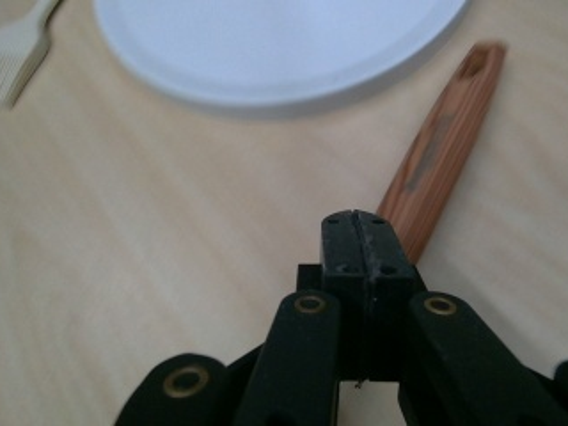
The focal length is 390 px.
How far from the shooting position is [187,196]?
0.173m

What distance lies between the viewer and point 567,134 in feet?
0.494

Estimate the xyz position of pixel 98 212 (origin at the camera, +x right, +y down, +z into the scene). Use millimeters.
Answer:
(-82, 0, 178)

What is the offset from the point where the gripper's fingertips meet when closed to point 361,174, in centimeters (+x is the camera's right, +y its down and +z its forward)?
(1.5, -2.3, 5.0)

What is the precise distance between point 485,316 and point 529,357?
19mm

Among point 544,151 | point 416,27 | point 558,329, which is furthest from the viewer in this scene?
point 416,27

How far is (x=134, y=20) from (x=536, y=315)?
0.228 m

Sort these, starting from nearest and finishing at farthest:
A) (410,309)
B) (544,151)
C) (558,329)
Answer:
(410,309)
(558,329)
(544,151)

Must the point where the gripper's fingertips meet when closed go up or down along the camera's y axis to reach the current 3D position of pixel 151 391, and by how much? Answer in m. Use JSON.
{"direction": "down", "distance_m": 0.018}

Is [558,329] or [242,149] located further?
[242,149]

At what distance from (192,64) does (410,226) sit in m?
0.127

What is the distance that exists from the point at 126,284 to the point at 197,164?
5.9cm

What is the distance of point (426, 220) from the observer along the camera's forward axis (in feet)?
0.453

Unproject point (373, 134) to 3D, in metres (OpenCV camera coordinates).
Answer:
(0.040, -0.035, 0.167)

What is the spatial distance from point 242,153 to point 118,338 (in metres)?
0.091

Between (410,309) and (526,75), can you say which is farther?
(526,75)

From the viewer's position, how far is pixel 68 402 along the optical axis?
15.0cm

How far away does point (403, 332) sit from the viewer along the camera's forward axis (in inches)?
2.86

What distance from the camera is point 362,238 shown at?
0.292ft

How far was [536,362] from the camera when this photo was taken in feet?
0.407

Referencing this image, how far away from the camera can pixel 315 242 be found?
15.4 centimetres

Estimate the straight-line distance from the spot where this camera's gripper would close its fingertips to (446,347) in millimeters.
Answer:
56

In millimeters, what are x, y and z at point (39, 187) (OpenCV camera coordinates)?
(-114, -12, 189)

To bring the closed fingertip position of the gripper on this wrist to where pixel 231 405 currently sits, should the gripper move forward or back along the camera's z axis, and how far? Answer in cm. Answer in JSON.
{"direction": "back", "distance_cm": 5.3}

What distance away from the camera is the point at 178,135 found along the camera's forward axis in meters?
0.185

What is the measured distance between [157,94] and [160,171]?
0.044 meters

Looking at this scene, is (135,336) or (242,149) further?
(242,149)
